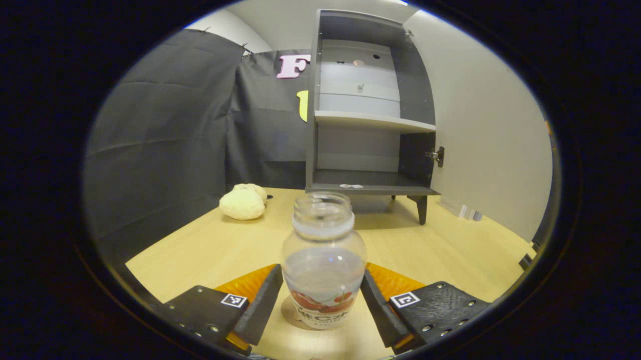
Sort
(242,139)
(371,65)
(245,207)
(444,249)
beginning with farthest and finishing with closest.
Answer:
(242,139)
(371,65)
(245,207)
(444,249)

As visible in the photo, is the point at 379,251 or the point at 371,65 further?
the point at 371,65

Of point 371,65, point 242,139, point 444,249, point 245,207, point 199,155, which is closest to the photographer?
point 444,249

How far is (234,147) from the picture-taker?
0.947m

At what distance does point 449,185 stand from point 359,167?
0.392m

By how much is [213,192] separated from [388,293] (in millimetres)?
1050

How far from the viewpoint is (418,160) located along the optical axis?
0.472 metres

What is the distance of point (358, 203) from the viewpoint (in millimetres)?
638

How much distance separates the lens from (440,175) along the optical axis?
34.7 centimetres

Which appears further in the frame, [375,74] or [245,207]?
[375,74]

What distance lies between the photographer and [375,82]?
1.892ft

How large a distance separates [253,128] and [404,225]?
1.011m

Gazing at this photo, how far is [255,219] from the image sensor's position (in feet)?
1.570

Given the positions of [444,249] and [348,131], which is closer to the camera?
[444,249]

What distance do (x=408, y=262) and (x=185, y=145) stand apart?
3.579ft

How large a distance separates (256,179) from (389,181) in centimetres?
83.6

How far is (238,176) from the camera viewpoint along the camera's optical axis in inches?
39.38

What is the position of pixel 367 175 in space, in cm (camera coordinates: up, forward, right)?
(2.3, 55.9, 17.6)

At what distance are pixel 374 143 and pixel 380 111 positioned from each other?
0.180m

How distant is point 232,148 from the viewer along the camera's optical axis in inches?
37.25

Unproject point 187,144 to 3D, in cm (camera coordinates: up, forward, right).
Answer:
(23.5, 64.3, -73.6)

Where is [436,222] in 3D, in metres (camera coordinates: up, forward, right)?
(-0.164, 0.433, 0.409)

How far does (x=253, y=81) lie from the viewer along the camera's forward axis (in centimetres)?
90.7
